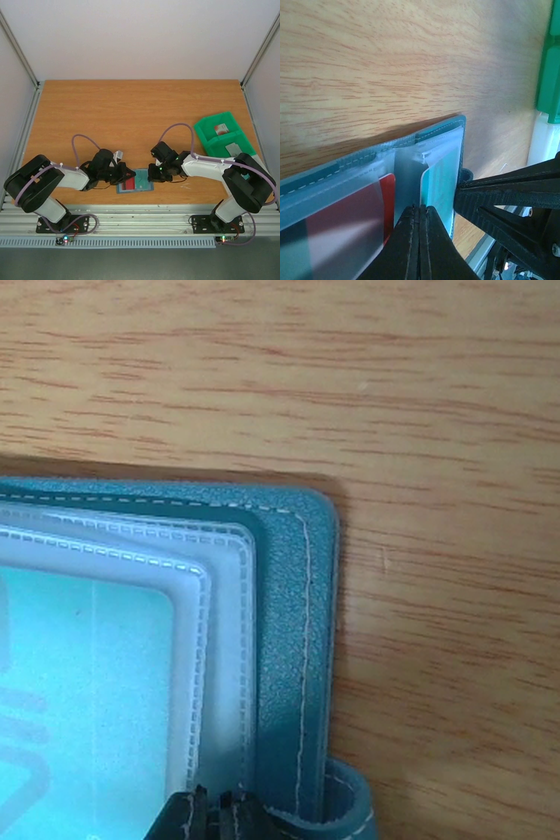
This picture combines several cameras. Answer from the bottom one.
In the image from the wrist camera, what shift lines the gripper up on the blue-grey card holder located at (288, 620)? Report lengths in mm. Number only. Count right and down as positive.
10, -35
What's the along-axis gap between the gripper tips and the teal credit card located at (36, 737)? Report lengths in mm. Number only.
9
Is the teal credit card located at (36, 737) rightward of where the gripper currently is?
no
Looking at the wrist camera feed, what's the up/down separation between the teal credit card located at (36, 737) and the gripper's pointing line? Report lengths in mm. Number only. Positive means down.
-10
